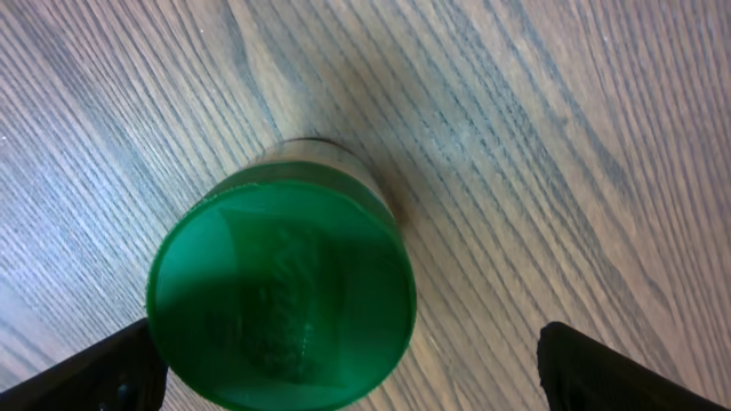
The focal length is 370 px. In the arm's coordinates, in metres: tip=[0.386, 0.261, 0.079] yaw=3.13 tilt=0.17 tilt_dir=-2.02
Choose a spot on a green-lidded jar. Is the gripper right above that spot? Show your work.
Green-lidded jar: pixel (282, 295)
Going straight down, the gripper lands at: (361, 339)
Error right in the picture ~ -0.018 m
Error up in the picture ~ 0.015 m
Picture right, in the arm's axes = (cos(yaw), sin(yaw)) = (cos(3.13), sin(3.13)) = (-1.000, 0.012)
Picture up, in the arm's axes = (-sin(yaw), cos(yaw)) = (-0.012, -1.000)
Move = error right * picture right + error up * picture up = -0.018 * (-1.000, 0.012) + 0.015 * (-0.012, -1.000) = (0.018, -0.015) m
Target = tip + move = (0.386, 0.261) + (0.018, -0.015) = (0.404, 0.246) m
Length of the move = sqrt(0.018**2 + (-0.015)**2) = 0.023 m
Lined up (within 0.02 m)? 0.023 >= 0.02, so no
